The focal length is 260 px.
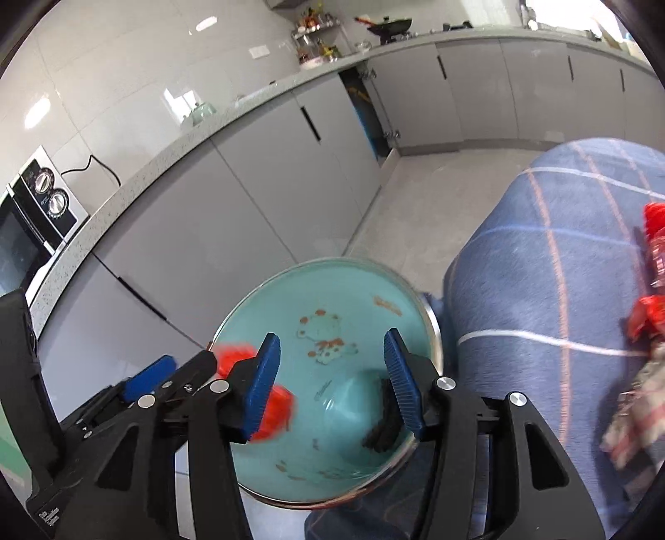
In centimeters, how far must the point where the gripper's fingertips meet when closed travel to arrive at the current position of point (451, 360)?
7.6

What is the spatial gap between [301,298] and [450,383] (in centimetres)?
22.5

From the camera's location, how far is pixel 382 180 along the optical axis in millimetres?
1360

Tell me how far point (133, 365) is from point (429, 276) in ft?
3.181

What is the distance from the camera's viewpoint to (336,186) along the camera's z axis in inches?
39.52

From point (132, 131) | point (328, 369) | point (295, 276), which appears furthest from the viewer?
point (132, 131)

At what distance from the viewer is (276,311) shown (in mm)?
287

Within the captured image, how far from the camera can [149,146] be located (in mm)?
827

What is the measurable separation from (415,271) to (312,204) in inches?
18.18

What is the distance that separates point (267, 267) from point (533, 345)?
71.3 cm

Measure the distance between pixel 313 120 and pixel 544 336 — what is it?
0.972 m

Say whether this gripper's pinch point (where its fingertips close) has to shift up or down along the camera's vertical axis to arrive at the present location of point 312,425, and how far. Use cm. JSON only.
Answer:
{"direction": "down", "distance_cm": 17.2}

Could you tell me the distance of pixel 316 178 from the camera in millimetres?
896

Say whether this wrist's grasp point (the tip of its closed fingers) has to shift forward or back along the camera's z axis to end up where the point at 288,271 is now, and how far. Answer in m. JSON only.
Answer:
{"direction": "forward", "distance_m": 0.137}

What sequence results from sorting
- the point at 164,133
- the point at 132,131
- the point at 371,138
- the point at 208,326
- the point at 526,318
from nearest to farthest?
the point at 526,318
the point at 208,326
the point at 132,131
the point at 164,133
the point at 371,138

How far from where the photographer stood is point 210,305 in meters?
0.597

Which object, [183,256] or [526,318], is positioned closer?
[526,318]

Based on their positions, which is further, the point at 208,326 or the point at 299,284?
the point at 208,326

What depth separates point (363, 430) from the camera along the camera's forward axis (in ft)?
0.985

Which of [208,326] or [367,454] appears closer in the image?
[367,454]

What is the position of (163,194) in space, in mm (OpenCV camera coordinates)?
(-366, -173, 464)

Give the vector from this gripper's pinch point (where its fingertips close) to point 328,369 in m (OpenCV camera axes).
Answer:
(-0.002, 0.107, 0.233)

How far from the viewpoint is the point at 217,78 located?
3.284 feet

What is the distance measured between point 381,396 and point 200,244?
1.672ft

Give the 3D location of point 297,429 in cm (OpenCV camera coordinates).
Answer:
(-4.1, 20.3, 28.6)

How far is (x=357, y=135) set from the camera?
1.100 metres

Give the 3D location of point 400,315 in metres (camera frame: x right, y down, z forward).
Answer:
(0.067, 0.040, 0.236)
